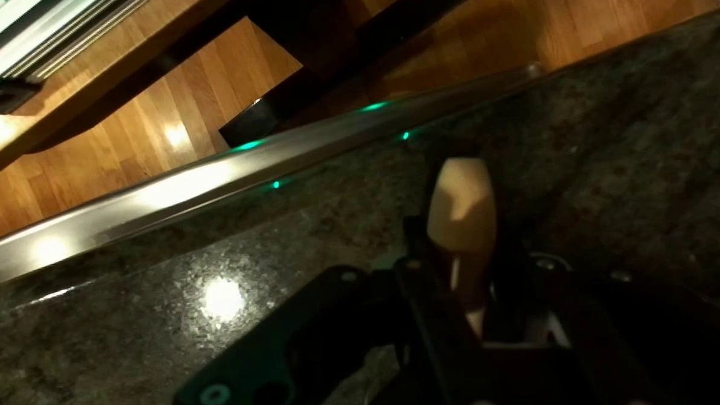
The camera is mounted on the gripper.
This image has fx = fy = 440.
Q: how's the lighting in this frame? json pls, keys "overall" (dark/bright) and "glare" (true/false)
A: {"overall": "dark", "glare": true}
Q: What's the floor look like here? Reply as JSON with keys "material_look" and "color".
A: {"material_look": "wood planks", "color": "orange-brown"}
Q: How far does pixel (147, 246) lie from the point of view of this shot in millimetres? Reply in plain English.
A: I'd estimate 200 mm.
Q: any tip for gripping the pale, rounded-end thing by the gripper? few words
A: close fingers on its sides, gently
